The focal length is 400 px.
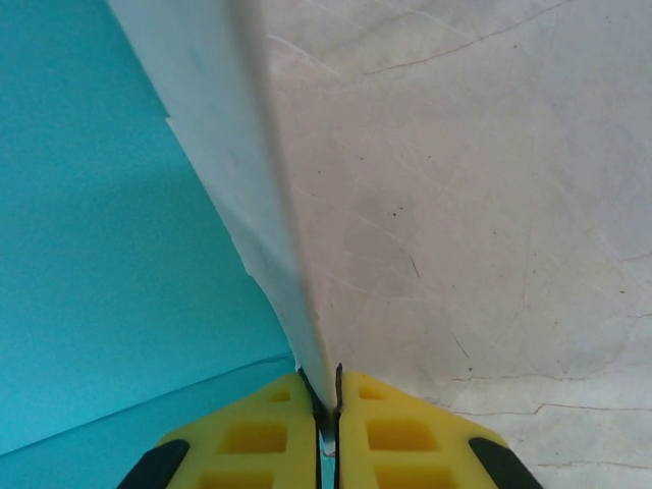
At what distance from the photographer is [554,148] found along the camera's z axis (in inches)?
4.27

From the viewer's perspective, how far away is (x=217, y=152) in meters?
0.128

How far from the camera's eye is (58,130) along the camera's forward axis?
12.0cm

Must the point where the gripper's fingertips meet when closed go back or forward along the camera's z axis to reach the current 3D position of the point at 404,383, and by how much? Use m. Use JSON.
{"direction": "forward", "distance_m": 0.022}

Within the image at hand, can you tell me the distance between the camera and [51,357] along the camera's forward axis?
0.418ft

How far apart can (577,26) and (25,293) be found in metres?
0.178

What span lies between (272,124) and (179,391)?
9.1cm

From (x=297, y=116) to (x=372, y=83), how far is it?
23 mm

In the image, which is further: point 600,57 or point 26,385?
point 26,385

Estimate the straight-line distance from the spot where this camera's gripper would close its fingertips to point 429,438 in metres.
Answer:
0.033

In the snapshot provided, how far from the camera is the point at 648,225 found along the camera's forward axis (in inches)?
4.21

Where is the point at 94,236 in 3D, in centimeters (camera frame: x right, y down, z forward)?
(-7.1, -0.3, 12.4)

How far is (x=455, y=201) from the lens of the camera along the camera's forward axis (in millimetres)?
112

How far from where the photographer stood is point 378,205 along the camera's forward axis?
0.114 metres

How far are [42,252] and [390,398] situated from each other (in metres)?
0.114

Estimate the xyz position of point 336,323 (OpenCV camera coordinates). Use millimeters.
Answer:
(4, 23, 116)

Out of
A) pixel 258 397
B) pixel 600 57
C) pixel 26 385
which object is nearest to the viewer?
pixel 258 397

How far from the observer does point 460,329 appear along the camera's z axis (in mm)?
113

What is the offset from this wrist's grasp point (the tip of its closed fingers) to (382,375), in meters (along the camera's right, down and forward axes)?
(0.016, 0.002, 0.023)

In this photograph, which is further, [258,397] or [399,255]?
[399,255]

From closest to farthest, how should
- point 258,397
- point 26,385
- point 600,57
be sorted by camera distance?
point 258,397 < point 600,57 < point 26,385

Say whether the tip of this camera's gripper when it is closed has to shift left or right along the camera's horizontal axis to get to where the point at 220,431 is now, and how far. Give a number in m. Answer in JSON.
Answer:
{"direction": "left", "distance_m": 0.018}

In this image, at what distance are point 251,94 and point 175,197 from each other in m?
0.041

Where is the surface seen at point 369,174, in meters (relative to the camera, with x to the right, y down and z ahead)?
(0.014, -0.020, 0.114)

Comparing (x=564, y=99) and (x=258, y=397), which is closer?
(x=258, y=397)

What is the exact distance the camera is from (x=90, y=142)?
121mm

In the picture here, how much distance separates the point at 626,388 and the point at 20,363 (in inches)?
7.13
